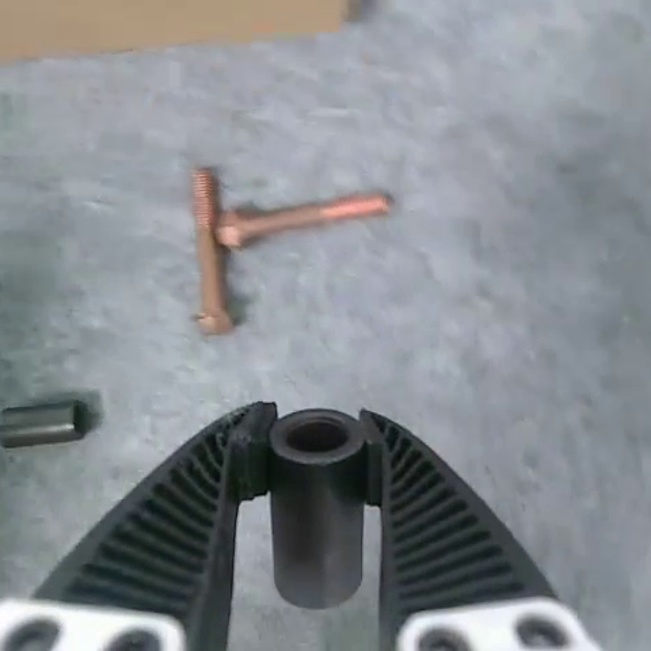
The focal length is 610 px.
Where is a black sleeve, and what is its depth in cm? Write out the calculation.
Position in the image: (316, 530)
Opposite edges: (319, 410), (319, 608)
Apparent span = 608 − 410 = 198 px
Actual span ≈ 4.2 cm
Distance from the camera = focal length × actual span / apparent span = 610 × 4.2 / 198 = 12.9 cm
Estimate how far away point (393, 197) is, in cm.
27.8
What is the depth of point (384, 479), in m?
0.111
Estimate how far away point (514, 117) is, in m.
0.277
